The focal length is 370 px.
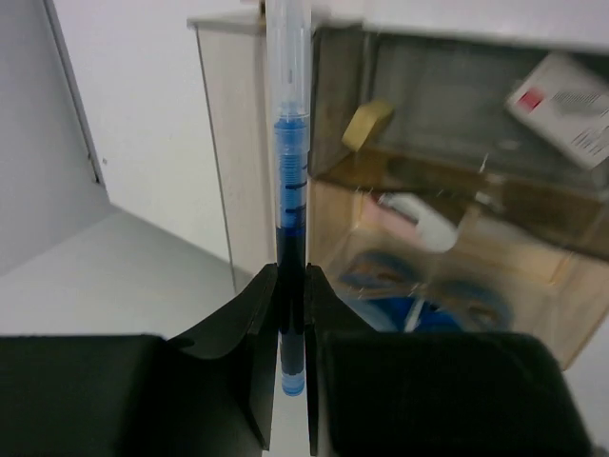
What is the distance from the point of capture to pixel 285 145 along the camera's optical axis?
9.9 cm

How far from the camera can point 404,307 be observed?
0.260 m

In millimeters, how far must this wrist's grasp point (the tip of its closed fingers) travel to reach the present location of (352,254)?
157

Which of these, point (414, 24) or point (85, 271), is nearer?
point (414, 24)

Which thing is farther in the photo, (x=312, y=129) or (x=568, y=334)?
(x=568, y=334)

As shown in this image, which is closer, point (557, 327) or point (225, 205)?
point (557, 327)

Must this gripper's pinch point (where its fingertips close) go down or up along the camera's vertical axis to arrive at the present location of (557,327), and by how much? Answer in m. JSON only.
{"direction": "down", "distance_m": 0.046}

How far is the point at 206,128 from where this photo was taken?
1.083 feet

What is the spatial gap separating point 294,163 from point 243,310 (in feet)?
0.137

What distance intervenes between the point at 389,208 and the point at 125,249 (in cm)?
42.4

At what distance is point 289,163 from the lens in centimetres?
10.2

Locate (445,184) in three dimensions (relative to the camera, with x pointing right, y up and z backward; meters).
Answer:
(0.085, 0.028, -0.230)

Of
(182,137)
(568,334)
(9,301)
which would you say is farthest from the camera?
(9,301)

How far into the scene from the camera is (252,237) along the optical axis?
371 millimetres

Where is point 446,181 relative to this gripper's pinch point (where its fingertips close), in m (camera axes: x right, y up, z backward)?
(0.093, 0.048, -0.082)

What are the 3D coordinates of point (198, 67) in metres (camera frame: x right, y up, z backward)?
(-0.088, 0.130, -0.299)

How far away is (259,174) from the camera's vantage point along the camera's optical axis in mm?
324

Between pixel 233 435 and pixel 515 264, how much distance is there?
9.37 inches

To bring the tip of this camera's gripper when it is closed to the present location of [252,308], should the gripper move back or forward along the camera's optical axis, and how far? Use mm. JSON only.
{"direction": "back", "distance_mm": 51}

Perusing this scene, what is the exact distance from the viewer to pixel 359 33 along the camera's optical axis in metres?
0.212

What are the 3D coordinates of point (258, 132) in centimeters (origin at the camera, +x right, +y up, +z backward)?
(-4.0, 7.8, -30.1)

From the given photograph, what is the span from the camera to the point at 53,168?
47.9 centimetres

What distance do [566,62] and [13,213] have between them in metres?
0.567

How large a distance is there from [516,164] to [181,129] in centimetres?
27.8

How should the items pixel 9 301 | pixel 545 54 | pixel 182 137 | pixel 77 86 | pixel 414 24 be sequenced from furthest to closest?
pixel 9 301 → pixel 77 86 → pixel 182 137 → pixel 414 24 → pixel 545 54

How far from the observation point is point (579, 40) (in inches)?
6.93

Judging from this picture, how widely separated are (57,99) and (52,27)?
0.085 m
